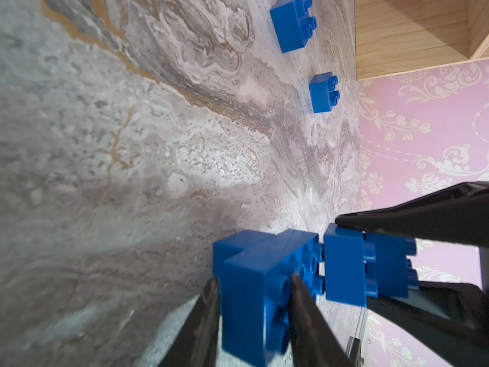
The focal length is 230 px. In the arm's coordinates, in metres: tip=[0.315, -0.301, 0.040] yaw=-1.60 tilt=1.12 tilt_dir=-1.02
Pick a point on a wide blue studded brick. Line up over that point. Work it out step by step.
Wide blue studded brick: at (255, 284)
Spot straight below the gripper: (255, 287)
Offset right in the picture ≈ -0.011 m
Offset up in the picture ≈ 0.008 m
Picture right, in the arm's axes = (cos(yaw), sin(yaw)) = (cos(-1.60), sin(-1.60)) = (-0.029, -1.000)
Picture up, in the arm's axes = (-sin(yaw), cos(yaw)) = (1.000, -0.029)
Move = offset right * picture right + offset up * picture up = -0.011 * (-0.029, -1.000) + 0.008 * (1.000, -0.029) = (0.008, 0.011) m
Goal = tip + move = (0.315, -0.301) + (0.008, 0.011) = (0.323, -0.290) m
Distance to move = sqrt(0.008^2 + 0.011^2) = 0.014 m
Lined up before moving (within 0.02 m)? 0.014 < 0.02, so yes
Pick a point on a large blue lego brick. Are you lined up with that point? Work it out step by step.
Large blue lego brick: at (295, 25)
Spot straight below the gripper: (255, 287)
Offset right in the picture ≈ 0.077 m
Offset up in the picture ≈ 0.145 m
Picture right, in the arm's axes = (cos(yaw), sin(yaw)) = (cos(-1.60), sin(-1.60)) = (-0.029, -1.000)
Picture up, in the arm's axes = (-sin(yaw), cos(yaw)) = (1.000, -0.029)
Move = offset right * picture right + offset up * picture up = 0.077 * (-0.029, -1.000) + 0.145 * (1.000, -0.029) = (0.143, -0.081) m
Goal = tip + move = (0.315, -0.301) + (0.143, -0.081) = (0.458, -0.382) m
Distance to move = sqrt(0.143^2 + (-0.081)^2) = 0.164 m
Lined up (within 0.02 m)? 0.164 >= 0.02, so no
